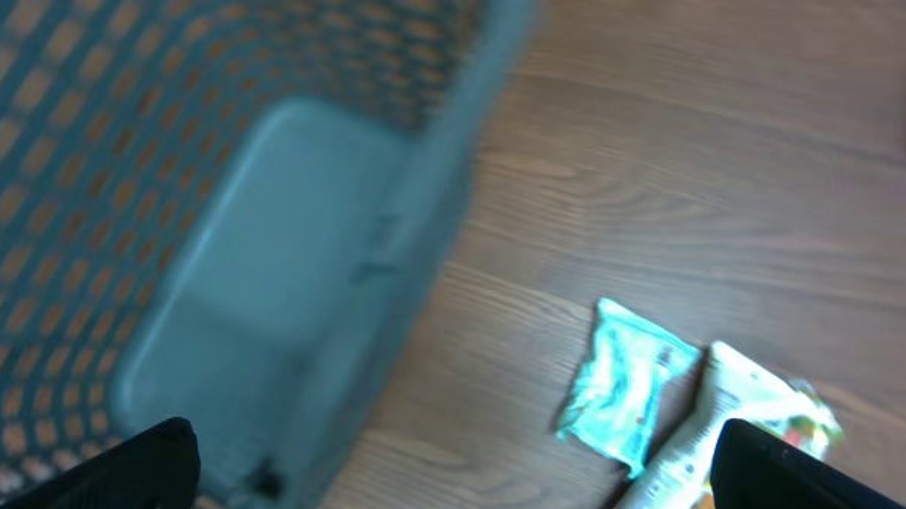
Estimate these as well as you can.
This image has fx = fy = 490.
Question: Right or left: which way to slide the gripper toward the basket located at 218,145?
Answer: left

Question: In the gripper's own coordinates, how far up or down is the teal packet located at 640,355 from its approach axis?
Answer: 16.3 cm down

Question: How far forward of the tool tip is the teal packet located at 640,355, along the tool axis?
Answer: 25.9 cm

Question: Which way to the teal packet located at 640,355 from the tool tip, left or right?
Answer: right

